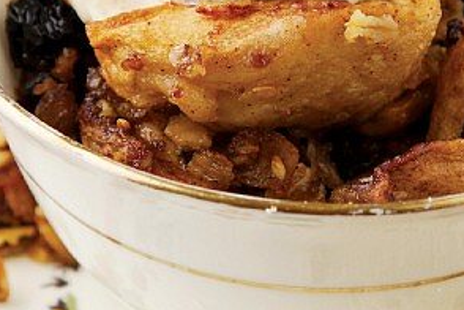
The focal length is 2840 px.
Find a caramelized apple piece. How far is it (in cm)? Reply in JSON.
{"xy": [270, 56], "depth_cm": 36.3}
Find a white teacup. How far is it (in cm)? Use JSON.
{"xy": [338, 253], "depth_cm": 35.5}
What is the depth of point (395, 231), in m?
0.353
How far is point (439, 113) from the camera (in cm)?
37.9
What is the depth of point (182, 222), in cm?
35.6
